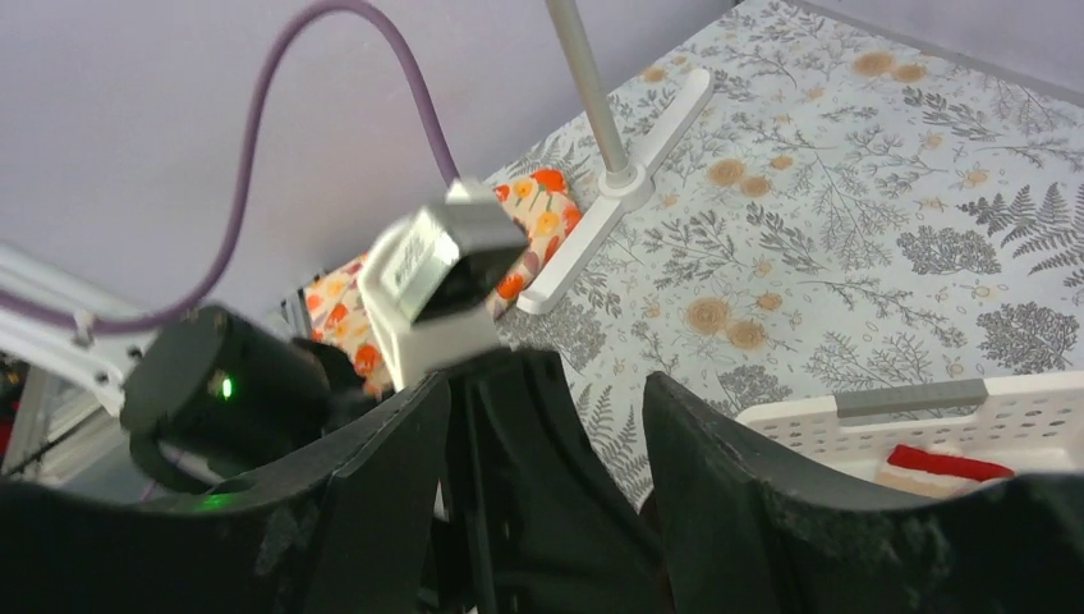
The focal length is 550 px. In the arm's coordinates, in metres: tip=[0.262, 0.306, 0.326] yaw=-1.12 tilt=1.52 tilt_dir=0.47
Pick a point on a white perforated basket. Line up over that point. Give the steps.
White perforated basket: at (1022, 434)
Where the gripper would land: (721, 592)
Gap right in the picture ~ 0.205 m
Gap up in the picture ~ 0.072 m
Picture right, in the arm's axes = (cos(yaw), sin(yaw)) = (cos(-1.12), sin(-1.12)) = (0.436, -0.900)
Picture up, in the arm's axes = (-sin(yaw), cos(yaw)) = (0.900, 0.436)
Move = gap right * picture right + gap up * picture up = 0.205 * (0.436, -0.900) + 0.072 * (0.900, 0.436) = (0.154, -0.153) m
Goal = tip + move = (0.262, 0.306) + (0.154, -0.153) = (0.416, 0.153) m
Distance to move = sqrt(0.154**2 + (-0.153)**2) = 0.217 m
Lined up to begin with (within 0.02 m)? 0.217 >= 0.02, so no
